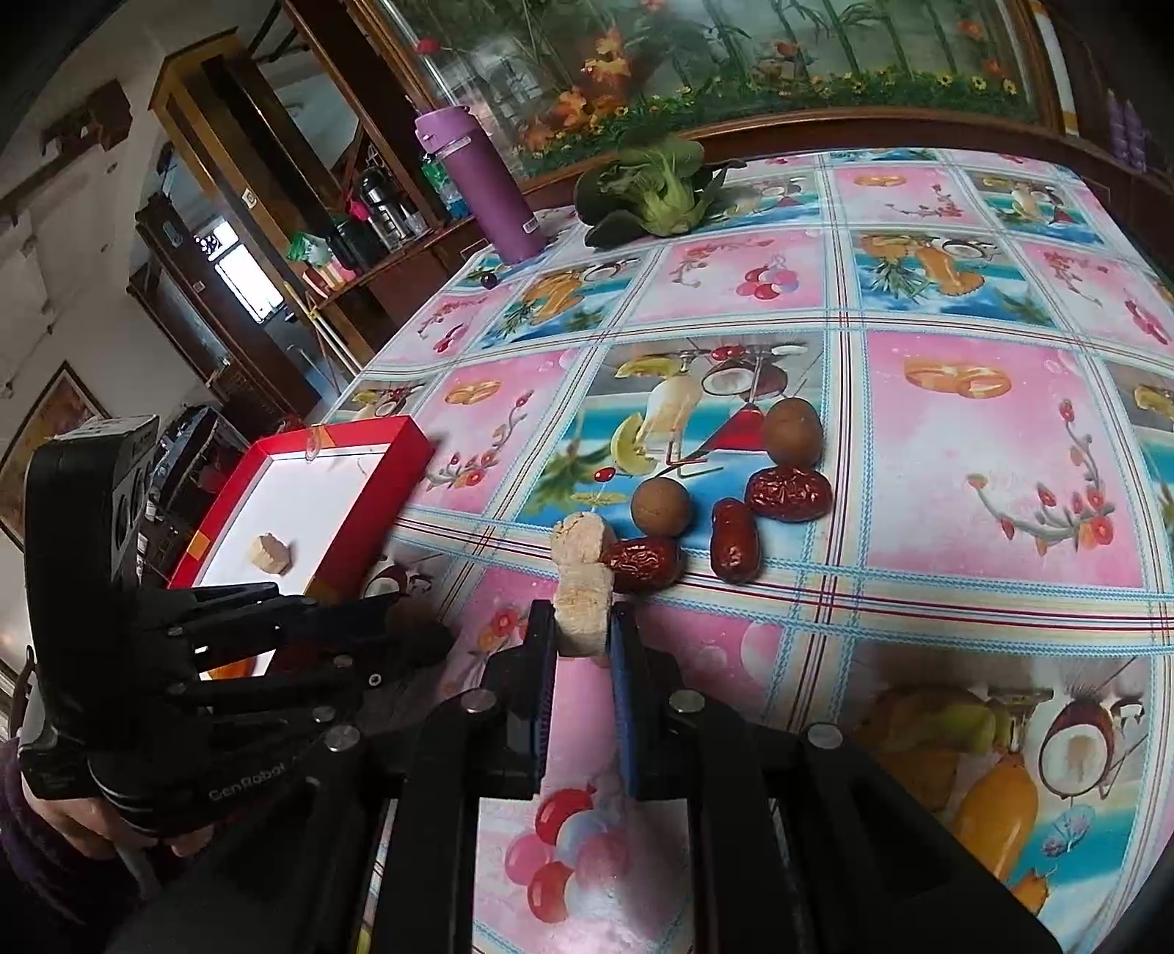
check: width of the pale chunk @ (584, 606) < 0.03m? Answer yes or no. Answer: yes
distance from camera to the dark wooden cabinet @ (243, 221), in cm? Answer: 142cm
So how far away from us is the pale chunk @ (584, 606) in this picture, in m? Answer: 0.12m
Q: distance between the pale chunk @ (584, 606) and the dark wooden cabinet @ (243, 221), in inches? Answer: 98in
